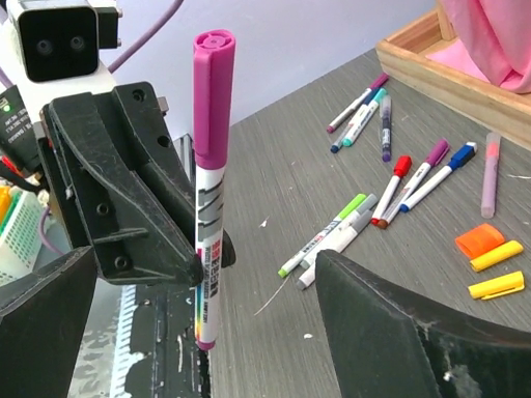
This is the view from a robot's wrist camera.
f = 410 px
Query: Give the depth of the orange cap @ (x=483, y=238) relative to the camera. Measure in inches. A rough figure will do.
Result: 15 in
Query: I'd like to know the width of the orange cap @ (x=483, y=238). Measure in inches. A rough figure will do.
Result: 1 in
